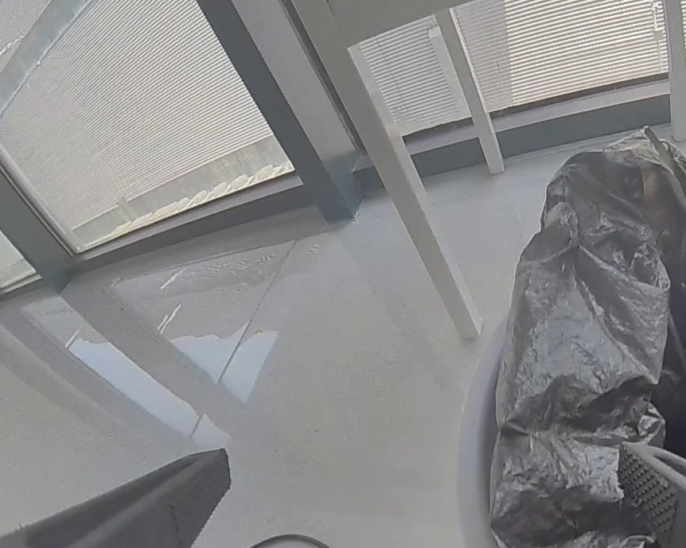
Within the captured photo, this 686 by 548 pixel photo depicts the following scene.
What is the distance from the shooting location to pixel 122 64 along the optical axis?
894 mm

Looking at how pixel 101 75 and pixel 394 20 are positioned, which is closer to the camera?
pixel 394 20

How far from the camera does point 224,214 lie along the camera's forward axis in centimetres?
106.2

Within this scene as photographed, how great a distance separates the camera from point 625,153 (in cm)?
16.0

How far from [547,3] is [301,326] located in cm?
68.2

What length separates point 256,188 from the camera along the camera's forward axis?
1.030 m

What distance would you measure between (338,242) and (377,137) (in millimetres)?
469

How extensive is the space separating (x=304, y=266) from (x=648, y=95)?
695 mm

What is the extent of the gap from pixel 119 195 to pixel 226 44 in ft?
2.585

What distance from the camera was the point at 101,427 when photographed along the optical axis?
0.731m

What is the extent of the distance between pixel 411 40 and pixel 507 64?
0.614 feet

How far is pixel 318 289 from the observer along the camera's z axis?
711mm

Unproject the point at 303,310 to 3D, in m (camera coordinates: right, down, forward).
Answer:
(-0.066, 0.060, 0.690)

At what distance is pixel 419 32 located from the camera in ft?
2.253

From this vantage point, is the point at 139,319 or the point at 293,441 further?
the point at 139,319

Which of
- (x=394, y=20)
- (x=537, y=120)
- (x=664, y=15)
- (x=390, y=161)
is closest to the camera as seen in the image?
(x=394, y=20)

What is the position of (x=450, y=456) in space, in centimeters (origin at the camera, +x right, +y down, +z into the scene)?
(10.2, 18.4, 38.5)

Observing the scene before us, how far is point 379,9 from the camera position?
25.7 cm

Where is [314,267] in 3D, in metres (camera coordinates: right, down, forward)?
(-0.052, -0.012, 0.767)

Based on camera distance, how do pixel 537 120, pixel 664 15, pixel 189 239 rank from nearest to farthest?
pixel 664 15 < pixel 537 120 < pixel 189 239

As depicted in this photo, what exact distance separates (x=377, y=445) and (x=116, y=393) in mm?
618

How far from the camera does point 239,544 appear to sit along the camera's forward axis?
0.425 metres

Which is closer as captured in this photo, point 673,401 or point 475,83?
point 673,401
